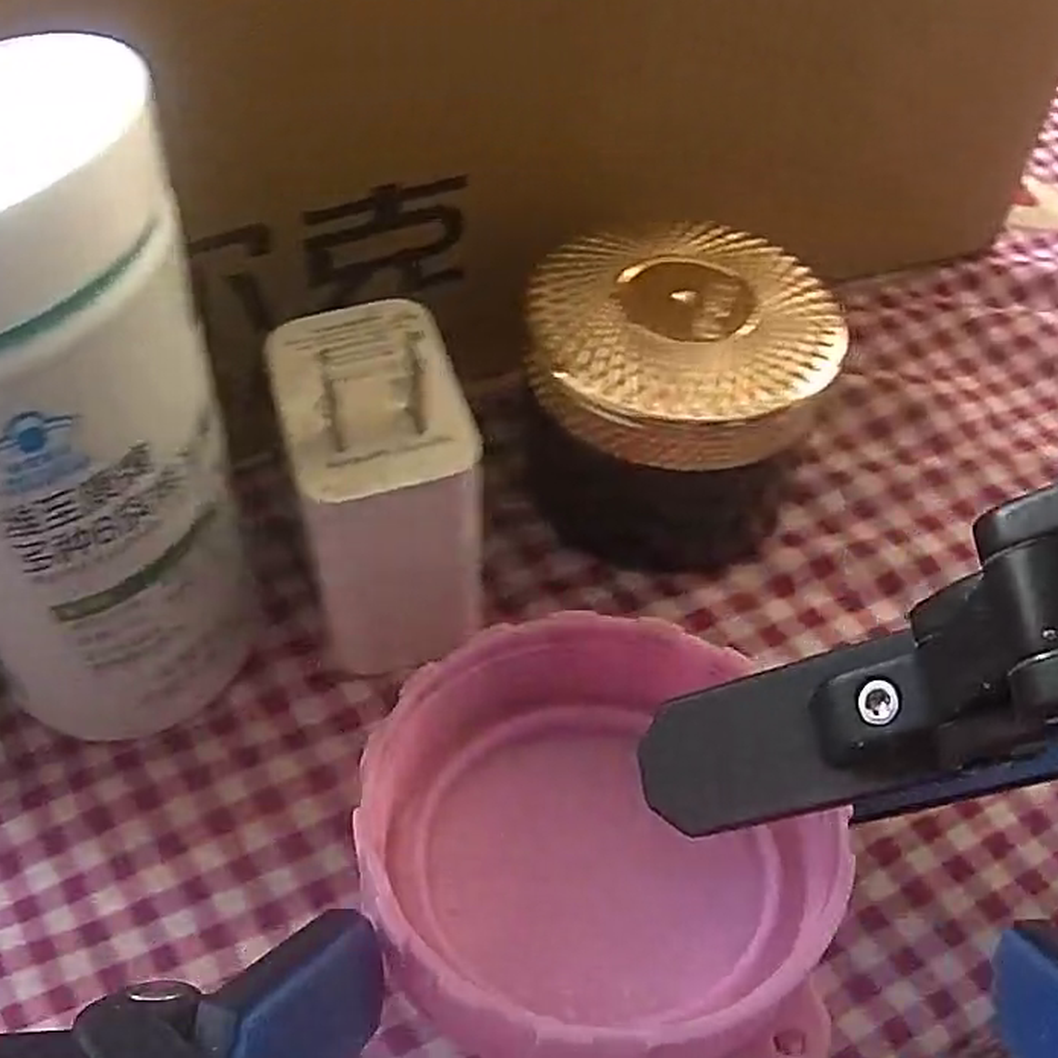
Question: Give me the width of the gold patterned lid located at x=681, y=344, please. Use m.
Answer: 0.052 m

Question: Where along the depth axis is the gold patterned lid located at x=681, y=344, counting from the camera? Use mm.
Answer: 180 mm

